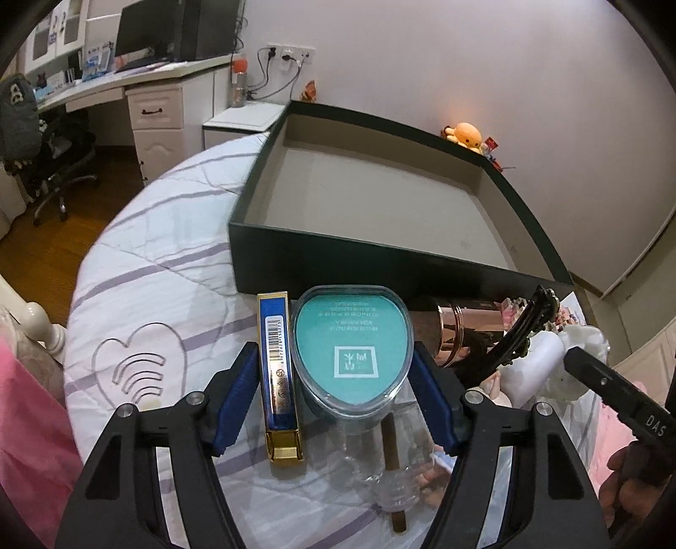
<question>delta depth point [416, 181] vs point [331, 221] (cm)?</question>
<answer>8.3</answer>
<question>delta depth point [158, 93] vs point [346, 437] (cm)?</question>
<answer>50.5</answer>
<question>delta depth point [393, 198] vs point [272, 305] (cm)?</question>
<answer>13.6</answer>
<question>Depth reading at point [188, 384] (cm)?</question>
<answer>11.0</answer>
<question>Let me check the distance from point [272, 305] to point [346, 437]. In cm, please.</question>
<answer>7.6</answer>
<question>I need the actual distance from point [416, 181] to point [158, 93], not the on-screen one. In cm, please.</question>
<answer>99.8</answer>
